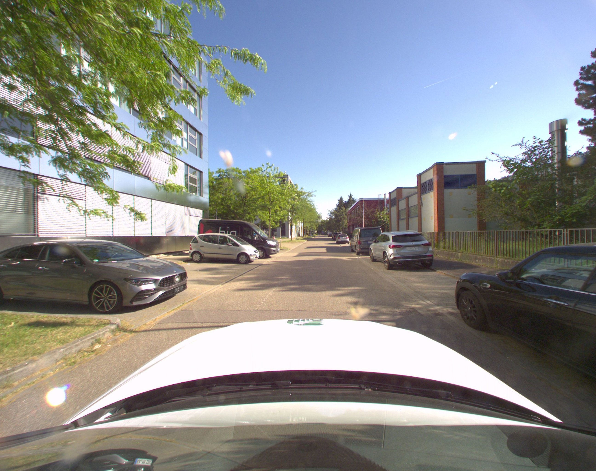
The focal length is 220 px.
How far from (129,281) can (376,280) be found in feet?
21.8

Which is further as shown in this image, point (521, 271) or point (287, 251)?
point (287, 251)

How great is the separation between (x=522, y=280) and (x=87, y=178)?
8589 mm

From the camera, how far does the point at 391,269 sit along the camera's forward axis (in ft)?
30.6

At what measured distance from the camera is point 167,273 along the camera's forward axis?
509 cm

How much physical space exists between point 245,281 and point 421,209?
55.0ft

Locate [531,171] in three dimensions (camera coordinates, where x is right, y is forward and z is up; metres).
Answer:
(11.54, 11.25, 3.14)

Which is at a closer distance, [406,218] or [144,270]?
[144,270]

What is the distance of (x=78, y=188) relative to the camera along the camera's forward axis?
9502mm

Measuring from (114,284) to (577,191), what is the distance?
16.1 metres

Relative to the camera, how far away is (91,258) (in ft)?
19.0

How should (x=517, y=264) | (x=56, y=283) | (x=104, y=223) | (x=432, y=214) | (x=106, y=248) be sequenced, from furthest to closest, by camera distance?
(x=432, y=214) → (x=104, y=223) → (x=106, y=248) → (x=56, y=283) → (x=517, y=264)

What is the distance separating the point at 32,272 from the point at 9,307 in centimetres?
90

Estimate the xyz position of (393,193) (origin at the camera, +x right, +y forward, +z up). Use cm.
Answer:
(1065, 2585, 470)

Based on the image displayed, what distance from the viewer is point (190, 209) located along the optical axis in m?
17.5

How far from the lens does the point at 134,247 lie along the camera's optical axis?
20.2ft

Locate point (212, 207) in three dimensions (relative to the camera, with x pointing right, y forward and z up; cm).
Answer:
(-1518, 3766, 446)

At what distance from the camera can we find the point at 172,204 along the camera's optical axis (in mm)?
15374

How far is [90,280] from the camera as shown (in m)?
4.51

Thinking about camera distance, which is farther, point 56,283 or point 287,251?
point 287,251

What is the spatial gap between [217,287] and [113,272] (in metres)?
2.65

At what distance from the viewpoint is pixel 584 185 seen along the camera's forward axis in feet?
29.4

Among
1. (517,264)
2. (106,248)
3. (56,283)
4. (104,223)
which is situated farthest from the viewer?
(104,223)
